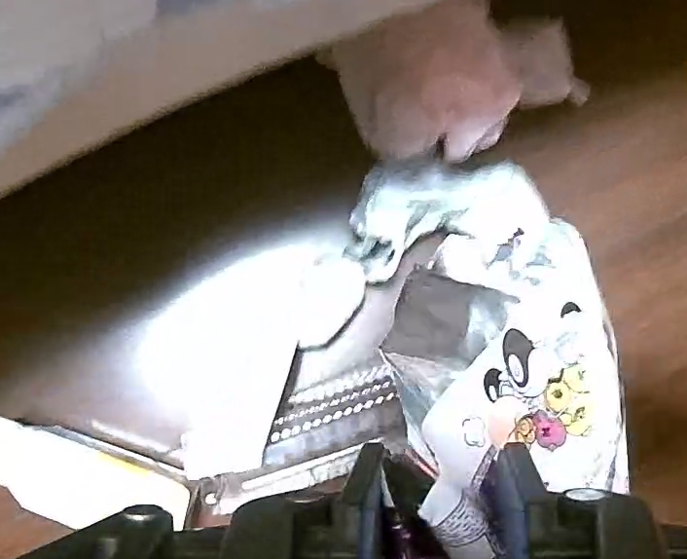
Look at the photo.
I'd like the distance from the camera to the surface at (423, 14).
Depth: 37.8 cm.
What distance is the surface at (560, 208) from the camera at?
The surface at (560, 208) sits about 46.3 cm away.
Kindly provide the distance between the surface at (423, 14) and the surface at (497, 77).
I get 5.4 cm.
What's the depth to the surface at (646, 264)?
46.2 cm, roughly.
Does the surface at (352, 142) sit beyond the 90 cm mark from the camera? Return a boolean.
False
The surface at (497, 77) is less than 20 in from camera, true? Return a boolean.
True
